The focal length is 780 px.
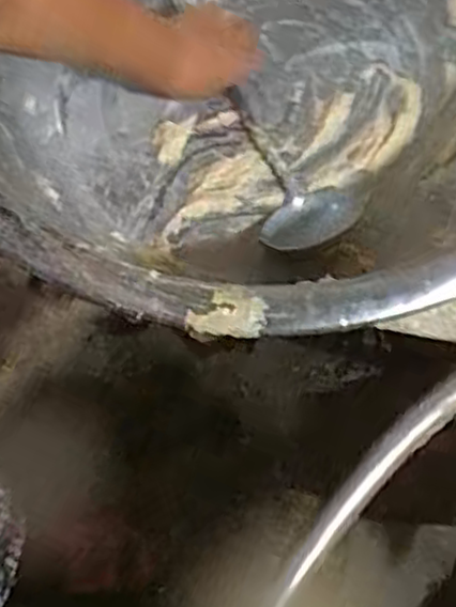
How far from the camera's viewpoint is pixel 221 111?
2.424ft

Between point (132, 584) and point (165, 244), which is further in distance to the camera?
point (132, 584)

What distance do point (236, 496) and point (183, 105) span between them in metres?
0.775

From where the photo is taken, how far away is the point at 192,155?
2.412 feet

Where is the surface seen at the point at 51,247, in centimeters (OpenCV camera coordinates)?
(-11.6, -3.8, 52.8)

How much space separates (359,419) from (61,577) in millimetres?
544

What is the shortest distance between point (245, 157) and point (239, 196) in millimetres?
43

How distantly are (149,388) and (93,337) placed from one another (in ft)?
0.442

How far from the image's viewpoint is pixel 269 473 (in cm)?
133.2

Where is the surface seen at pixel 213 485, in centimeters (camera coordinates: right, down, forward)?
(-2.2, 30.1, 134.8)

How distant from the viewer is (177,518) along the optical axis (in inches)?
52.86

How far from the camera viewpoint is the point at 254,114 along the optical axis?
0.745 meters

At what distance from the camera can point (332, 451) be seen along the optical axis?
130.9 cm

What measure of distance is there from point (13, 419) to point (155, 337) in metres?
0.274

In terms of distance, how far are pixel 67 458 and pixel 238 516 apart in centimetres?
30.3

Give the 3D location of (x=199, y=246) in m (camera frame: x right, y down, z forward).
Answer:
(-0.025, -0.052, 0.700)

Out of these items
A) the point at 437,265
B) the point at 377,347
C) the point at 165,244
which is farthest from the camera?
the point at 377,347

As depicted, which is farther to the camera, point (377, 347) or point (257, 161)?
point (377, 347)

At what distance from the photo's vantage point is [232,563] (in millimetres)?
1307

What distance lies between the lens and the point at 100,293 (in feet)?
1.692

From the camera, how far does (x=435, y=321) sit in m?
0.665

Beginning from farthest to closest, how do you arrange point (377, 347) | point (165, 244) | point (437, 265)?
point (377, 347) > point (165, 244) > point (437, 265)

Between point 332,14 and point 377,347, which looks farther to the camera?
point 377,347
